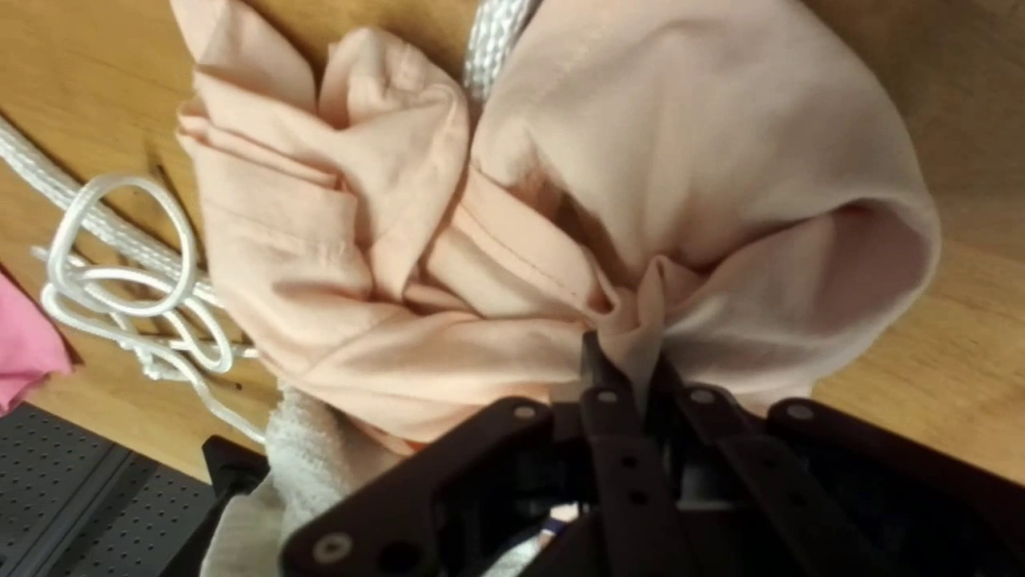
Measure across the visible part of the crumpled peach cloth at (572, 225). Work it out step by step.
Actual span ≈ 20.5 cm
Edges: (205, 225), (938, 225)
Apparent span = 938 − 205 = 733 px
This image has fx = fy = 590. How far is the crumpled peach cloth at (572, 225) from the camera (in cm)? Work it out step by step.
Distance = focal length × actual span / apparent span = 590 × 20.5 / 733 = 16.5 cm
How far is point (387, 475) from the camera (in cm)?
10.0
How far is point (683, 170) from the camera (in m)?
0.158
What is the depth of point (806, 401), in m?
0.122
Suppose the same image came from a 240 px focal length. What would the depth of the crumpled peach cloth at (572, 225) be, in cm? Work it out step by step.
Distance = focal length × actual span / apparent span = 240 × 20.5 / 733 = 6.7 cm
